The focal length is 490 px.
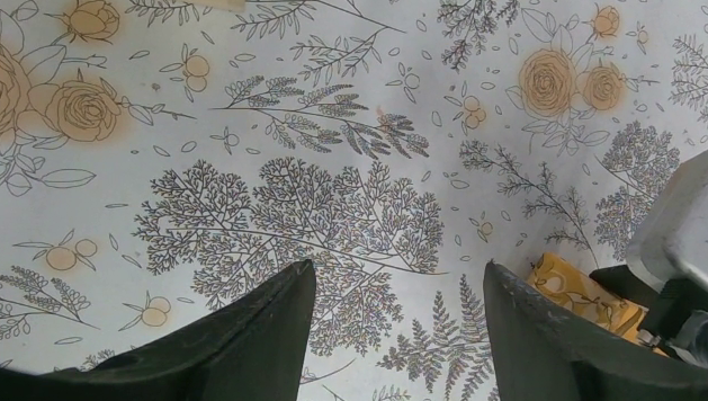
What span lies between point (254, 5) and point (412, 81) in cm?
8.6

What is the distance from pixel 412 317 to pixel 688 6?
0.876 ft

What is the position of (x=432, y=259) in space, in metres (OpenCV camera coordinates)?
(0.045, 0.034, 0.272)

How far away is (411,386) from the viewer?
277 millimetres

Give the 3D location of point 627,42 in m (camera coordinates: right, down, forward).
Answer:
(0.170, -0.099, 0.287)

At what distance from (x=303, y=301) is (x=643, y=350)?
0.288 ft

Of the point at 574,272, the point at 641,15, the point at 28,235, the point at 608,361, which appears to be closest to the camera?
the point at 608,361

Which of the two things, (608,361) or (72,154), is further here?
(72,154)

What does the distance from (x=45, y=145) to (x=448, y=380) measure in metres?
0.238

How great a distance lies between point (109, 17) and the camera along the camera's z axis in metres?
0.224

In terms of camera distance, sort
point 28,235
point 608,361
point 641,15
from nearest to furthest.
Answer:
point 608,361, point 28,235, point 641,15

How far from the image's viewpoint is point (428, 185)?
0.267 metres

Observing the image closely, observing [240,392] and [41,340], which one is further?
[41,340]

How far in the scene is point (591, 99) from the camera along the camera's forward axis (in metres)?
0.285

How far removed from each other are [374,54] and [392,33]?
0.049 ft

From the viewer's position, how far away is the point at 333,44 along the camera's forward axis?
0.247 m

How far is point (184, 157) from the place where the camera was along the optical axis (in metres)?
0.237

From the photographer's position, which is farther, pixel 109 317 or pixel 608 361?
pixel 109 317

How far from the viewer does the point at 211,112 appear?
0.779 feet

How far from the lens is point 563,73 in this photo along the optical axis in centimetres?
27.8

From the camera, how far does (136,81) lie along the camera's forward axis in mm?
229

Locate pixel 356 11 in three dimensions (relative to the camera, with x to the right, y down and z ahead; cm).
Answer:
(0.2, -9.5, 24.7)

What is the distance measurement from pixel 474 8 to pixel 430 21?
28 millimetres
